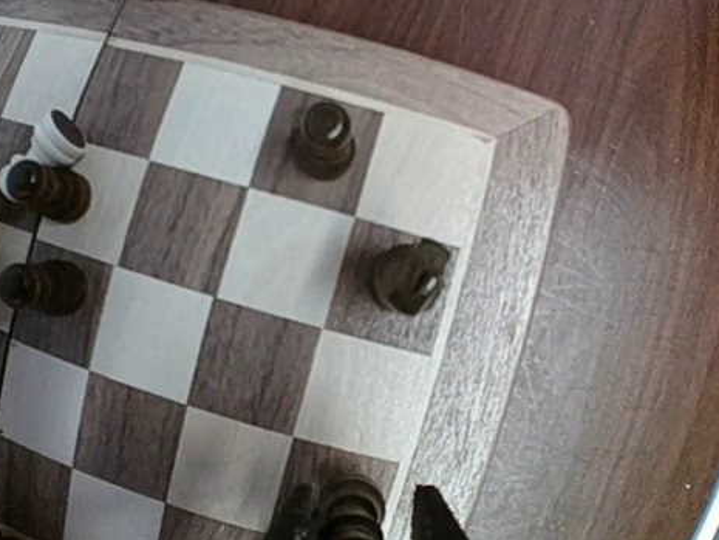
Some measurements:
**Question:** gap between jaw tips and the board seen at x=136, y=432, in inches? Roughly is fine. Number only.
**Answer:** 3

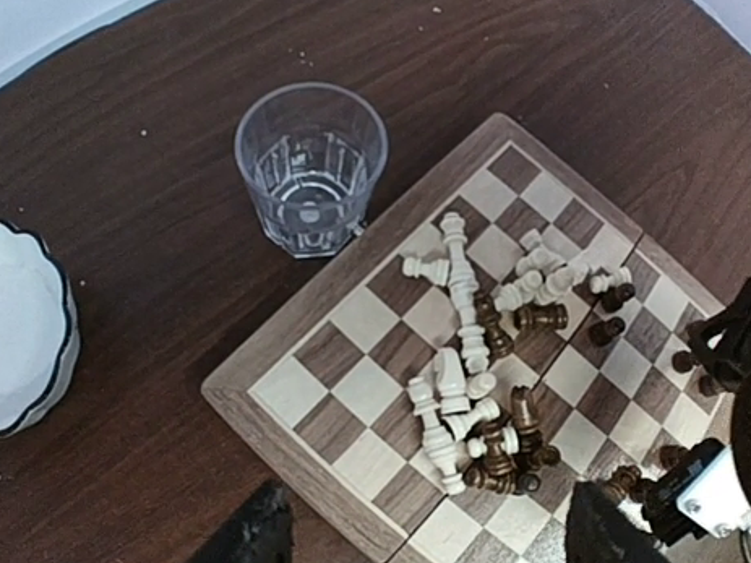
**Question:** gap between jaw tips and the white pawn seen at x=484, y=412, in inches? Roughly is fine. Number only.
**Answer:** 8

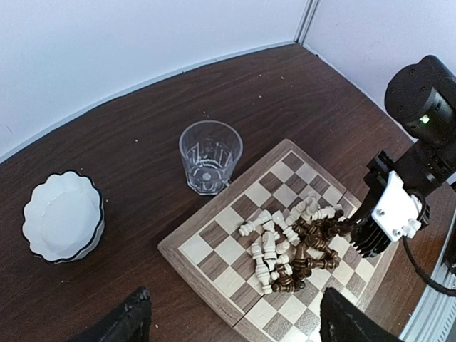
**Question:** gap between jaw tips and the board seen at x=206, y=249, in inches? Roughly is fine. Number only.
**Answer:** 9

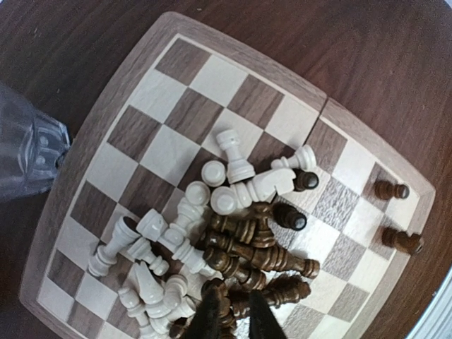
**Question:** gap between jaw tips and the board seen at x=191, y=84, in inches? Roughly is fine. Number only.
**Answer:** 5

